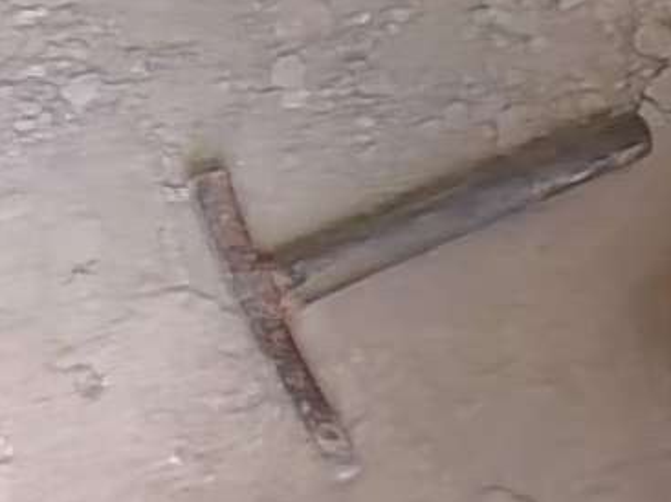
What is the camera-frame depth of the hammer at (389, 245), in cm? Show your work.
Opposite edges: (193, 161), (637, 161)
Actual span parallel to the image plane ~ 22.8 cm
Span in the image = 637 - 193 = 444 px
Focal length ~ 1040 px
Distance from the camera = focal length * actual span / span in the image = 1040 * 22.8 / 444 = 53.4 cm
